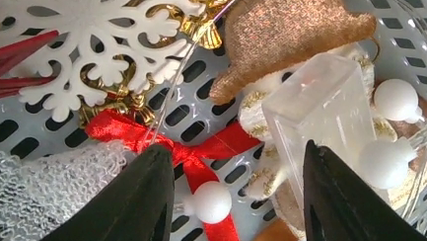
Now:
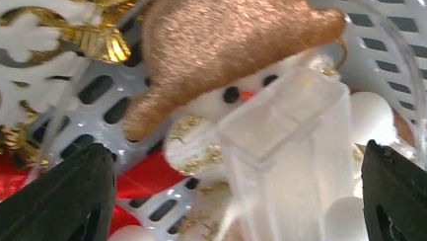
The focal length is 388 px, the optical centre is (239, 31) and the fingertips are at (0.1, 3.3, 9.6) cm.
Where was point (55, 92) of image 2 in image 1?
[169, 68]
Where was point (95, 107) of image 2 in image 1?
[192, 84]
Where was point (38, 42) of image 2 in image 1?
[166, 30]
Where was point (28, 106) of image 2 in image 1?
[151, 77]
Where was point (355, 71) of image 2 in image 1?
[390, 65]
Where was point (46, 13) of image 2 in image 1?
[174, 10]
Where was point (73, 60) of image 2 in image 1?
[184, 45]
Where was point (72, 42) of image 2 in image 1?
[185, 32]
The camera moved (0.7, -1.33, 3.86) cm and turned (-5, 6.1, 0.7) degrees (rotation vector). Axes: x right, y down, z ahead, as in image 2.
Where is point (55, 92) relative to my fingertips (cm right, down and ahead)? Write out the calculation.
Same point in image 1: (169, 68)
Lens distortion: small
Corrected for the turn = (169, 68) rotated by (5, -6.1, -0.7) degrees = (126, 36)
Disparity in x = 126 - 55 = 71 px
Pixels from centre = 126 - 239 = -113 px
Depth = (focal length × move right - pixels from centre × move ahead) / disparity = (388 × 0.7 - (-113) × 3.86) / 71 = (271.6 - (-436.18)) / 71 = 707.78 / 71 = 10.0 cm
Right of the camera = (x - centre x) × depth / focal length = (55 - 239) × 10.0 / 388 = -4.7 cm
Down from the camera = (y - centre y) × depth / focal length = (92 - 31) × 10.0 / 388 = 1.6 cm
Offset = (right, down, depth) - fingertips = (-4.7, 1.6, 10.0) - (0.1, 3.3, 9.6) = (-4.8, -1.7, 0.4) cm
Would the fingertips close on that exact spot? maybe
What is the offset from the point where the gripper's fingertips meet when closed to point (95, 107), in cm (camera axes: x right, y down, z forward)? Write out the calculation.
Same point in image 1: (192, 84)
Lens distortion: small
Corrected for the turn = (192, 84) rotated by (5, -6.1, -0.7) degrees = (150, 51)
Disparity in y = 51 - 107 = -56 px
Pixels from centre = 51 - 31 = 20 px
Depth = (focal length × move down - pixels from centre × move ahead) / disparity = (388 × (-1.33) - 20 × 3.86) / (-56) = (-516.04 - 77.2) / (-56) = -593.24 / (-56) = 10.6 cm
Right of the camera = (x - centre x) × depth / focal length = (95 - 239) × 10.6 / 388 = -3.9 cm
Down from the camera = (y - centre y) × depth / focal length = (107 - 31) × 10.6 / 388 = 2.1 cm
Offset = (right, down, depth) - fingertips = (-3.9, 2.1, 10.6) - (0.1, 3.3, 9.6) = (-4.0, -1.2, 1.0) cm
Would the fingertips close on that exact spot? maybe
